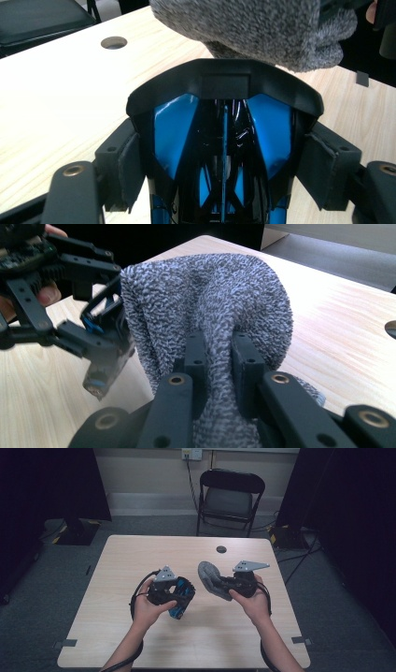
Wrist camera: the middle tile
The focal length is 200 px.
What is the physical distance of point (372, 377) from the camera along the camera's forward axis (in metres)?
0.252

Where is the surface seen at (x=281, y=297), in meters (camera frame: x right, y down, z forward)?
(0.046, -0.021, 0.111)

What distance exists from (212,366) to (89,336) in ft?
0.304

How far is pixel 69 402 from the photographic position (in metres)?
0.287

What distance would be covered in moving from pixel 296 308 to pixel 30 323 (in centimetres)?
36.3

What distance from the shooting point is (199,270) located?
11.9 centimetres

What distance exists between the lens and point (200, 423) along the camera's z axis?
0.280 ft

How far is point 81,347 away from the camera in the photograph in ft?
0.450

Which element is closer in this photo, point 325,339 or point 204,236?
point 325,339

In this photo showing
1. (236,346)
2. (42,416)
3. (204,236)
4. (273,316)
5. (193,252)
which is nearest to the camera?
(236,346)

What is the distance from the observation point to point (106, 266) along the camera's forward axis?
0.188 meters

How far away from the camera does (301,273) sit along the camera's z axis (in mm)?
427

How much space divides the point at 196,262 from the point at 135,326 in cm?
5.2

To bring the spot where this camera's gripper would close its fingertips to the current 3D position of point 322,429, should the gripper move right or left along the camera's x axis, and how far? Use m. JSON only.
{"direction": "right", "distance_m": 0.022}

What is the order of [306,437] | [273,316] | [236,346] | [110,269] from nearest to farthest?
1. [306,437]
2. [236,346]
3. [273,316]
4. [110,269]

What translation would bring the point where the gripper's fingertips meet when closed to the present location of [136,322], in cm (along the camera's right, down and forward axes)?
(-4.4, -1.4, 0.5)

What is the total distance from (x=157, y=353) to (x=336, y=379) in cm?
24.9

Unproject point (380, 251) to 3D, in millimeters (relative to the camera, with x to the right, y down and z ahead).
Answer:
(1058, -488, 1169)

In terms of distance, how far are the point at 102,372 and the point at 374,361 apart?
33.2cm

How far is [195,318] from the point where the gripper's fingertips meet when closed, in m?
0.019

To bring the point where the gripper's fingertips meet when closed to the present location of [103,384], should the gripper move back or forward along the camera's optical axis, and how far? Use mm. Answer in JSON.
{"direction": "forward", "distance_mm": 83}

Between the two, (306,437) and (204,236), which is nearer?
(306,437)

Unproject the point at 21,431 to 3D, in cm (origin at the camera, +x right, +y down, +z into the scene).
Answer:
(-23.4, 12.7, 26.8)

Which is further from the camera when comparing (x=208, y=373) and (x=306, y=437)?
(x=208, y=373)

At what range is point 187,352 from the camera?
8.4 cm

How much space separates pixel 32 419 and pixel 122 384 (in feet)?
0.414

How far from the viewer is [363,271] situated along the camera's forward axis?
1208 millimetres
